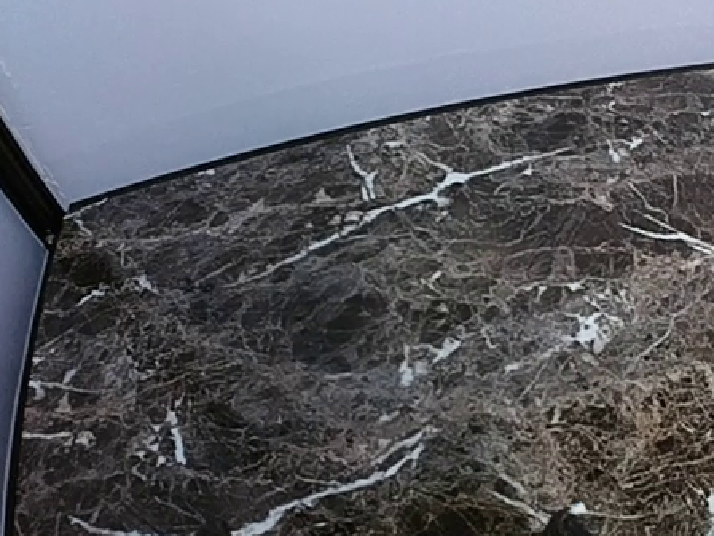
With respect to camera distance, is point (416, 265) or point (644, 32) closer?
point (416, 265)

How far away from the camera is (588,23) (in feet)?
1.470

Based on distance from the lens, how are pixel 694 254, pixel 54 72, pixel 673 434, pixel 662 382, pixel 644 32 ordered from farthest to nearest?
pixel 644 32, pixel 54 72, pixel 694 254, pixel 662 382, pixel 673 434

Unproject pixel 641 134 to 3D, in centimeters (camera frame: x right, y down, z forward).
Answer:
(24.3, -11.3, 41.5)

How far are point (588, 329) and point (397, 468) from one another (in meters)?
0.144

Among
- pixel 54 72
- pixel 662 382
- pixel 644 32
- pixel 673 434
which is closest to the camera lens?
pixel 673 434

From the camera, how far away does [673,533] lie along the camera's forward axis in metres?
0.232

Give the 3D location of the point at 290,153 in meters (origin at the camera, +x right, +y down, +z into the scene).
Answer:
(-0.058, -0.099, 0.467)

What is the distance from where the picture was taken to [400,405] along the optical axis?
0.310 metres

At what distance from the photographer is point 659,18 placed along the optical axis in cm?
44.8

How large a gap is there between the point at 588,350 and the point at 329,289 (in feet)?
0.571

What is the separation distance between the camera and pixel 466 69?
1.552 feet

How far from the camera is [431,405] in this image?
12.10 inches

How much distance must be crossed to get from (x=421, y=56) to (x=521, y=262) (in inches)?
8.52

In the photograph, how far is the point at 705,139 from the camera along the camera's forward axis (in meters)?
0.402

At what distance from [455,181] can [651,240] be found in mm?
155

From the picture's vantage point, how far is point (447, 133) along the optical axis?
0.452m

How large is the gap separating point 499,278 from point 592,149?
6.15 inches

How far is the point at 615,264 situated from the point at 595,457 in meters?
0.137

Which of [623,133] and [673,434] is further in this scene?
[623,133]

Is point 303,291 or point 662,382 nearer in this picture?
point 662,382

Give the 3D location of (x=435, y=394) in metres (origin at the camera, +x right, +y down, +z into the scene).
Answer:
(0.046, 0.074, 0.311)

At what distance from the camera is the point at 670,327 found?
12.03 inches
